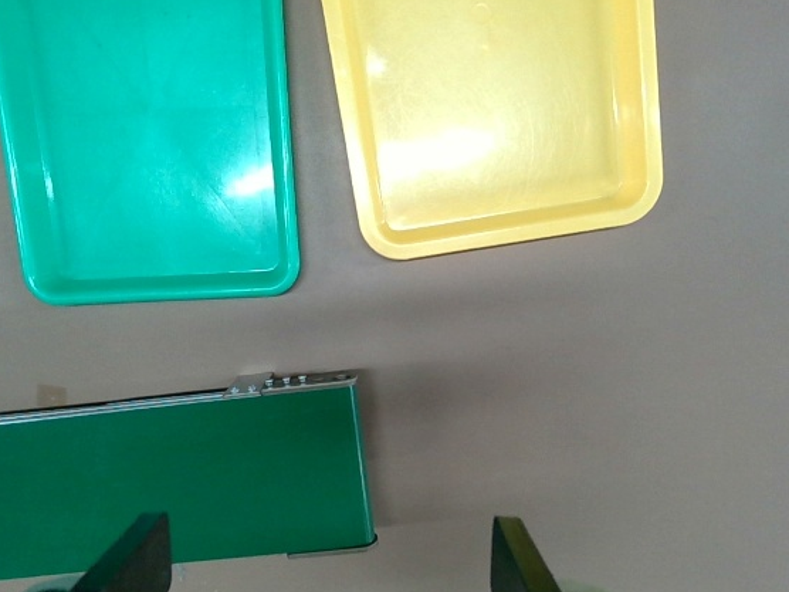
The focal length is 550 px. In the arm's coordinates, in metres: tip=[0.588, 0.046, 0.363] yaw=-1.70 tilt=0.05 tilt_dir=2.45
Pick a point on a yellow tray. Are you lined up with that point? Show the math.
Yellow tray: at (500, 107)
Spot straight below the gripper: (367, 333)
Error right in the image ≈ 0.122 m
Error up in the image ≈ 0.203 m
Image right, in the arm's axes = (cos(yaw), sin(yaw)) = (cos(-1.70), sin(-1.70)) = (-0.129, -0.992)
Image up, in the arm's axes = (-sin(yaw), cos(yaw)) = (0.992, -0.129)
Move = error right · image right + error up · image up = 0.122 · (-0.129, -0.992) + 0.203 · (0.992, -0.129) = (0.186, -0.147) m
Target = tip + move = (0.588, 0.046) + (0.186, -0.147) = (0.774, -0.101) m
Length of the move = √(0.186² + (-0.147)²) = 0.237 m
Lined up (within 0.02 m)? 0.237 ≥ 0.02, so no
